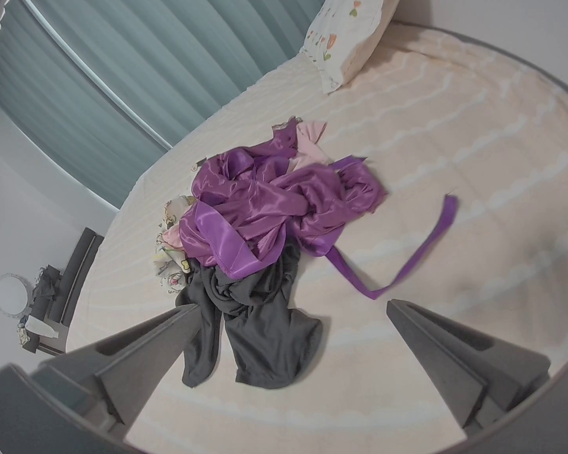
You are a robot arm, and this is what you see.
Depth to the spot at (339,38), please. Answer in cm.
~36.9 centimeters
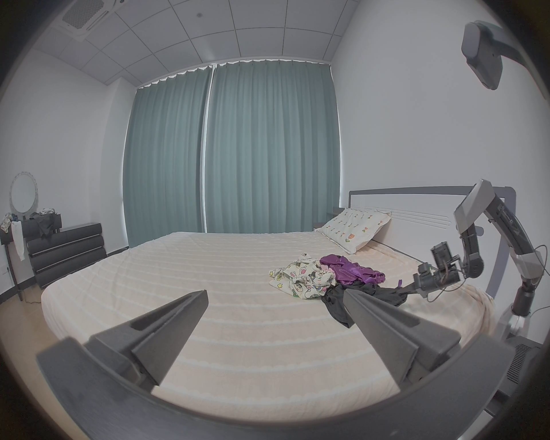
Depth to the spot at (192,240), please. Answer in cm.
~124.1 centimeters
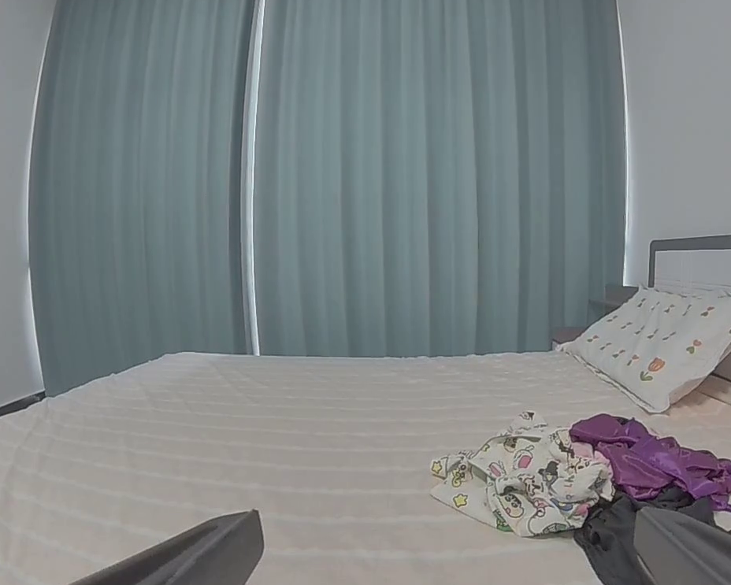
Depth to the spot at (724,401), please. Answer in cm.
~77.3 centimeters
